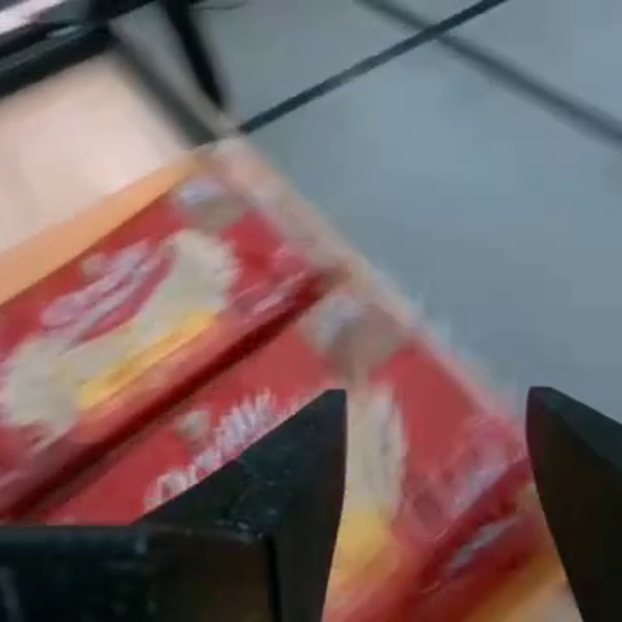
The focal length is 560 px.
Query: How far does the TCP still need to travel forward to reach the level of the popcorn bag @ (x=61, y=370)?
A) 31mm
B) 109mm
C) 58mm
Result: B)
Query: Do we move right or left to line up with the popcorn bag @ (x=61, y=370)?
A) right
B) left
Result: B)
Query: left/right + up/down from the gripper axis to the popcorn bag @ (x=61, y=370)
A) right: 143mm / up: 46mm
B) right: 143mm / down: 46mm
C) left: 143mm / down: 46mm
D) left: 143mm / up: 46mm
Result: C)
